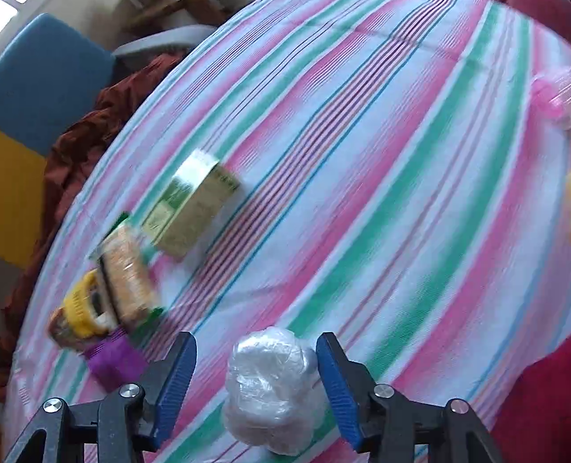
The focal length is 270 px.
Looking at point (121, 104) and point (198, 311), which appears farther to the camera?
point (121, 104)

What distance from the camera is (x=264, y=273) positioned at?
0.159 meters

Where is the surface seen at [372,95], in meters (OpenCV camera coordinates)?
(0.067, -0.103, 0.180)

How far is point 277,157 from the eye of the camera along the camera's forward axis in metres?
0.189

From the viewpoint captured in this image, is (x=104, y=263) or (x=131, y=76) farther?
(x=131, y=76)

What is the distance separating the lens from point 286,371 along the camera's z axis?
0.100 m

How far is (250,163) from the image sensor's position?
19.6cm

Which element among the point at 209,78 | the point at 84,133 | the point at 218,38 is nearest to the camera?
the point at 209,78

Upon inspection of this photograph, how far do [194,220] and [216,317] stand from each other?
67mm

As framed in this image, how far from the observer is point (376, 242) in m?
0.142

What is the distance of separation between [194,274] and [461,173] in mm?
185

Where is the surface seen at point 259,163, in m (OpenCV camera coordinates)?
(-0.018, -0.050, 0.193)

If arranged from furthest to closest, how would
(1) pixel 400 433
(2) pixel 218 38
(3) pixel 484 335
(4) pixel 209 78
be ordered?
(2) pixel 218 38, (4) pixel 209 78, (3) pixel 484 335, (1) pixel 400 433

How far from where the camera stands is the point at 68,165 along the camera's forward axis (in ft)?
1.249

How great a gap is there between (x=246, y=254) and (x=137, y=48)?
68.6 centimetres

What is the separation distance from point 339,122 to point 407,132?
0.049 meters

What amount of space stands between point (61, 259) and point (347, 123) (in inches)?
14.16

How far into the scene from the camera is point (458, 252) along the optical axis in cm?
12.2

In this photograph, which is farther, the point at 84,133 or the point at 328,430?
the point at 84,133

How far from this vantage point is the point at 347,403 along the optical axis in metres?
0.072

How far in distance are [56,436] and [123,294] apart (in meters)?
0.149

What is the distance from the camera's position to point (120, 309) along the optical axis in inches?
6.60

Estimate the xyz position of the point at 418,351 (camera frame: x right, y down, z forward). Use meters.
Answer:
(0.066, 0.055, 0.112)
